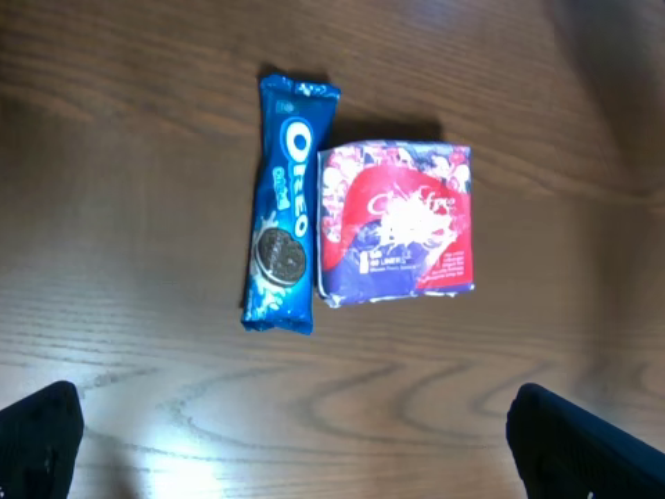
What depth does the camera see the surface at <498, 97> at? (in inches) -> 17.6 in
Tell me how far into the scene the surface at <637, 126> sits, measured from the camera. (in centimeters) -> 53.2 cm
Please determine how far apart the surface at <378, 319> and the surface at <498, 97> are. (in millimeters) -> 243 mm
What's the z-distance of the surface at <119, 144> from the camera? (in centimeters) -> 31.2 cm
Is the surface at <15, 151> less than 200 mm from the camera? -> No
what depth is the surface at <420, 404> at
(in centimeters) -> 44.6 cm
